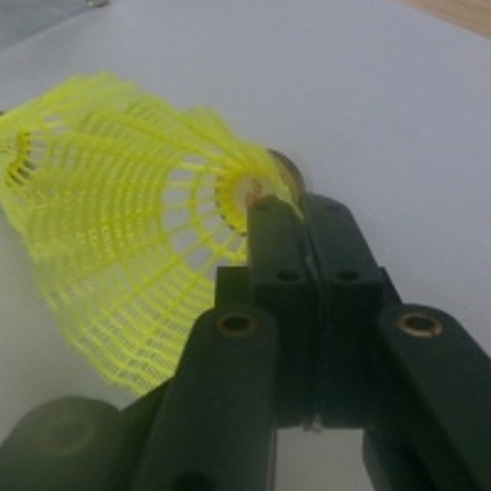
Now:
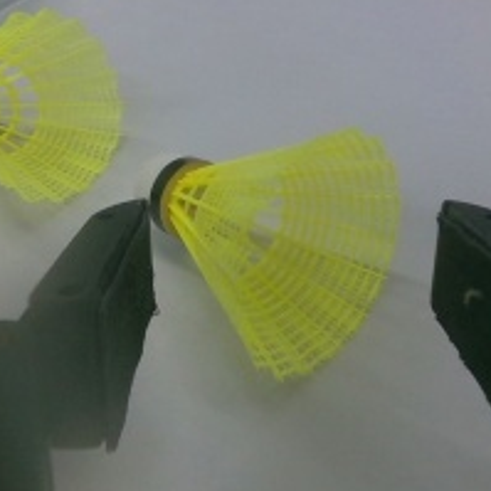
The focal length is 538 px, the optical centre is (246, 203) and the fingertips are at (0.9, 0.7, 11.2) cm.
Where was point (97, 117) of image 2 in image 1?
[134, 179]
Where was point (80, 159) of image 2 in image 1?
[110, 222]
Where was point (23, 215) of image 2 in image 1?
[42, 274]
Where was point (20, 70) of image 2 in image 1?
[62, 118]
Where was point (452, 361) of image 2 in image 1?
out of view
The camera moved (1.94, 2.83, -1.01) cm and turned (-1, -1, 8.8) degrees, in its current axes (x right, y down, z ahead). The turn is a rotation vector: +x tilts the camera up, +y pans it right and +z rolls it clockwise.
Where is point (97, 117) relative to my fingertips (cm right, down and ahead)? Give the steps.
Same point in image 1: (134, 179)
Lens distortion: small
Corrected for the turn = (134, 179) rotated by (1, 1, -8.8) degrees = (141, 186)
Shift in y = 186 − 117 = 69 px
Pixels from centre = 186 − 203 = -17 px
Depth = (focal length × move down − pixels from centre × move ahead) ÷ shift = (538 × 2.83 − (-17) × (-1.01)) ÷ 69 = (1522.54 − 17.17) ÷ 69 = 1505.37 ÷ 69 = 21.8 cm
Right of the camera = (x − centre x) × depth ÷ focal length = (97 − 246) × 21.8 ÷ 538 = -6.0 cm
Down from the camera = (y − centre y) × depth ÷ focal length = (117 − 203) × 21.8 ÷ 538 = -3.5 cm
From the fingertips = (right, down, depth) − fingertips = (-6.0, -3.5, 21.8) − (0.9, 0.7, 11.2) = (-6.9, -4.2, 10.6) cm
Is that point where the fingertips would close? no
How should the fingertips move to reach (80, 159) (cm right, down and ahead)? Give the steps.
Same point in image 1: (110, 222)
Lens distortion: small
Corrected for the turn = (110, 222) rotated by (1, 1, -8.8) degrees = (124, 232)
Shift in y = 232 − 159 = 73 px
Pixels from centre = 232 − 203 = 29 px
Depth = (focal length × move down − pixels from centre × move ahead) ÷ shift = (538 × 2.83 − 29 × (-1.01)) ÷ 73 = (1522.54 − (-29.29)) ÷ 73 = 1551.83 ÷ 73 = 21.3 cm
Right of the camera = (x − centre x) × depth ÷ focal length = (80 − 246) × 21.3 ÷ 538 = -6.6 cm
Down from the camera = (y − centre y) × depth ÷ focal length = (159 − 203) × 21.3 ÷ 538 = -1.7 cm
From the fingertips = (right, down, depth) − fingertips = (-6.6, -1.7, 21.3) − (0.9, 0.7, 11.2) = (-7.5, -2.4, 10.1) cm
Is that point where the fingertips would close? no
